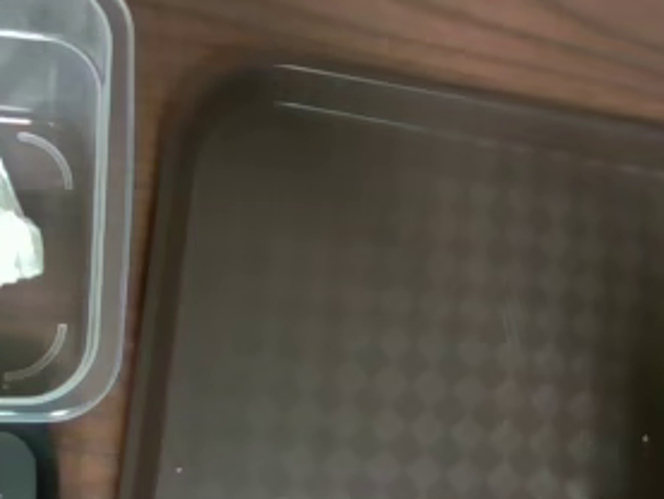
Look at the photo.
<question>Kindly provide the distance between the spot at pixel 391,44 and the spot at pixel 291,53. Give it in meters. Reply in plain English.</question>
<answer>From the spot at pixel 391,44 to the spot at pixel 291,53 it is 0.048 meters.</answer>
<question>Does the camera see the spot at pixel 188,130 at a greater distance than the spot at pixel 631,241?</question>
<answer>nope</answer>
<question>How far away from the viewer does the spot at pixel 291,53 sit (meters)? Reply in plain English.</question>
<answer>The spot at pixel 291,53 appears at a camera distance of 0.351 meters.</answer>
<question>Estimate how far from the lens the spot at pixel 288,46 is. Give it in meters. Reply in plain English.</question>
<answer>The scene depth at the spot at pixel 288,46 is 0.353 meters.</answer>
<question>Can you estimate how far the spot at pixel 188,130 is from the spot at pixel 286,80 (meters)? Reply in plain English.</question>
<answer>The distance from the spot at pixel 286,80 to the spot at pixel 188,130 is 0.049 meters.</answer>
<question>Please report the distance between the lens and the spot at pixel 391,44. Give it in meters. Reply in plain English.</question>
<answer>The distance between the lens and the spot at pixel 391,44 is 0.368 meters.</answer>
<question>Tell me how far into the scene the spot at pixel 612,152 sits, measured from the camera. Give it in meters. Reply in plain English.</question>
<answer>In camera coordinates, the spot at pixel 612,152 has a depth of 0.385 meters.</answer>
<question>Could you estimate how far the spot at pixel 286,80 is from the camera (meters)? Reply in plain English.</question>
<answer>The spot at pixel 286,80 sits 0.343 meters from the camera.</answer>
